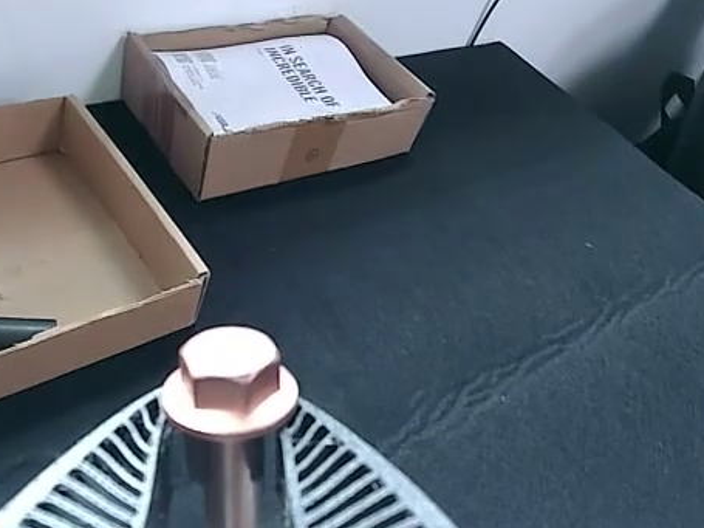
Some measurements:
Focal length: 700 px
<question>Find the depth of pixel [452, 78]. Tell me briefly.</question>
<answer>The distance from the camera to pixel [452, 78] is 0.631 metres.</answer>
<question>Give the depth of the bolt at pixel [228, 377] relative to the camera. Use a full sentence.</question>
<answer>Measured from the camera, the bolt at pixel [228, 377] is 0.108 metres away.</answer>
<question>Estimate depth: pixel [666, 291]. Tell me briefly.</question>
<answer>The photo places pixel [666, 291] at a depth of 0.512 metres.</answer>
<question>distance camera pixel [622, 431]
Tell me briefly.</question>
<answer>Measured from the camera, pixel [622, 431] is 0.405 metres away.</answer>
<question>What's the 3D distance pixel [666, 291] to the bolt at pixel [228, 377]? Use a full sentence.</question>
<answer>Taking depth into account, pixel [666, 291] and the bolt at pixel [228, 377] are 0.469 metres apart.</answer>
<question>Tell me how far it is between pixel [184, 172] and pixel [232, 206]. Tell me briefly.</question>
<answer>The Euclidean distance from pixel [184, 172] to pixel [232, 206] measures 0.035 metres.</answer>
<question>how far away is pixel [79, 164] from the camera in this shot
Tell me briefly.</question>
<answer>Pixel [79, 164] has a depth from the camera of 0.377 metres.</answer>
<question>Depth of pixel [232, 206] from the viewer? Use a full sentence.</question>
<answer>From the look of it, pixel [232, 206] is 0.423 metres from the camera.</answer>
